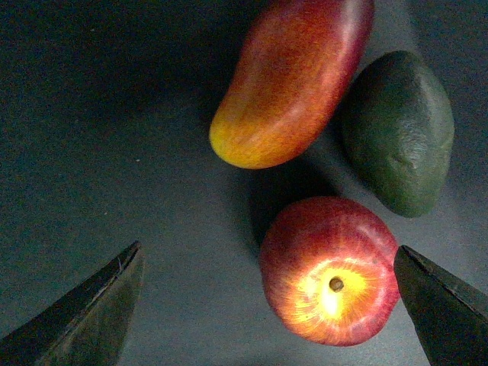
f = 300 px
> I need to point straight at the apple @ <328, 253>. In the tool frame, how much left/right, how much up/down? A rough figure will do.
right: 1 inch, down: 1 inch
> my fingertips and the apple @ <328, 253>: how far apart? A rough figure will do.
2 inches
